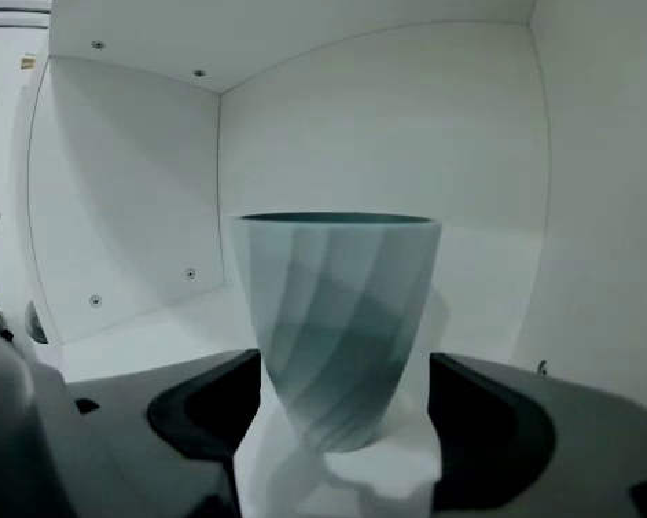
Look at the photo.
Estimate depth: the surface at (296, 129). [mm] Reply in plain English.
From the lens, the surface at (296, 129) is about 197 millimeters away.
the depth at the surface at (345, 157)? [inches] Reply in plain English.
From where the picture was taken, the surface at (345, 157) is about 7.0 inches away.
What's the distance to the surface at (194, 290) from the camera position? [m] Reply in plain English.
The surface at (194, 290) sits 0.275 meters from the camera.
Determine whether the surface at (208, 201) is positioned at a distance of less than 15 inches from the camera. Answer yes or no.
yes
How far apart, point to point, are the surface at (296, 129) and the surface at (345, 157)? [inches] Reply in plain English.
The surface at (296, 129) and the surface at (345, 157) sit about 2.7 inches from each other.
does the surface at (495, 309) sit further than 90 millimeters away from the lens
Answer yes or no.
yes
